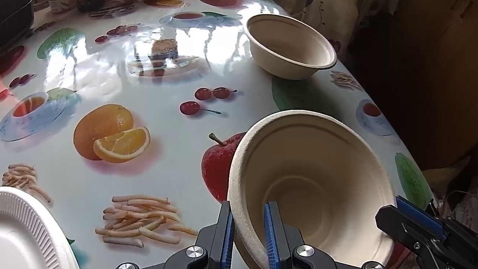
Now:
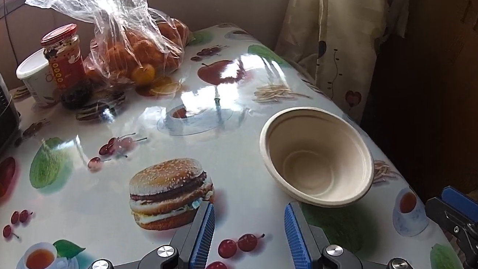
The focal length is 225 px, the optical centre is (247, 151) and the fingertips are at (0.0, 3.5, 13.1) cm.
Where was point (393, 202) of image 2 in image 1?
[357, 103]
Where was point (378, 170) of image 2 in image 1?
[344, 79]
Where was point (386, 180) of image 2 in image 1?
[351, 87]
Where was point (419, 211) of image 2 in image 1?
[382, 120]
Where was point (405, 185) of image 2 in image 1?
[370, 99]
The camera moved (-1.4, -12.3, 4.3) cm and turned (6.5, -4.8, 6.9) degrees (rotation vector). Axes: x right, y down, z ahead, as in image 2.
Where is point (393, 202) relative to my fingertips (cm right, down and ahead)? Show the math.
In image 1: (357, 103)
Lens distortion: too large to triangulate
Depth by eye ~ 24.5 cm
Right of the camera ~ 19.2 cm
Down from the camera ~ 6.7 cm
From the fingertips = (right, down, depth) - fingertips = (19.2, 6.7, 24.5) - (0.0, 3.5, 13.1) = (19.2, 3.2, 11.4) cm
Would the fingertips close on that exact spot? no
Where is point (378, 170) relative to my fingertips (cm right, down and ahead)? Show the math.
In image 1: (344, 79)
Lens distortion: too large to triangulate
Depth by eye ~ 27.6 cm
Right of the camera ~ 18.3 cm
Down from the camera ~ 2.7 cm
From the fingertips = (right, down, depth) - fingertips = (18.3, 2.7, 27.6) - (0.0, 3.5, 13.1) = (18.3, -0.8, 14.5) cm
Would the fingertips close on that exact spot? no
